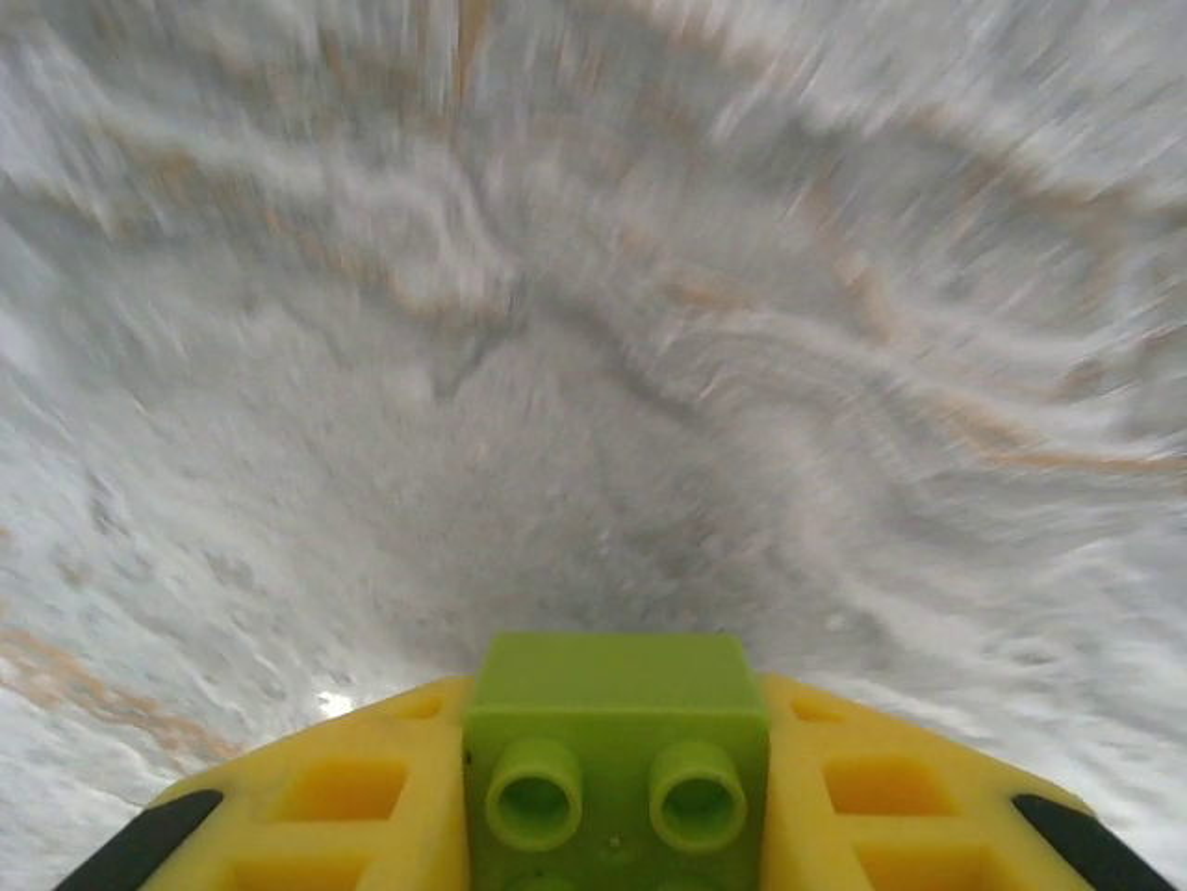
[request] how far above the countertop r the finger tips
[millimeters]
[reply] 25
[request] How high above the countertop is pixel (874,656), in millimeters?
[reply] 0
